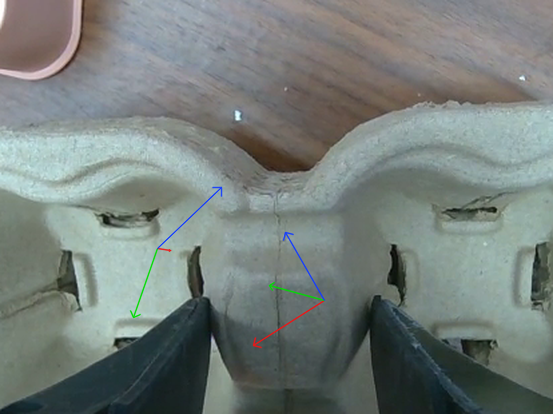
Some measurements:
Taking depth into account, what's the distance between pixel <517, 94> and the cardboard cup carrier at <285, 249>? 0.108 m
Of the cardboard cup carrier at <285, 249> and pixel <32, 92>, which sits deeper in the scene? Pixel <32, 92>
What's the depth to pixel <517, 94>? 0.180 m
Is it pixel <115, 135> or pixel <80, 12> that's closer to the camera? Pixel <115, 135>
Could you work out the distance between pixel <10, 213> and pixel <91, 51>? 0.070 m
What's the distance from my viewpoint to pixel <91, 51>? 0.196 m
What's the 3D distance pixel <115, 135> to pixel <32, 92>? 0.095 m
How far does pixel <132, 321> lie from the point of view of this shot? 0.181 m
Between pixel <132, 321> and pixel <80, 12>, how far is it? 0.110 m
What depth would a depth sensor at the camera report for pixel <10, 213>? 0.159 m
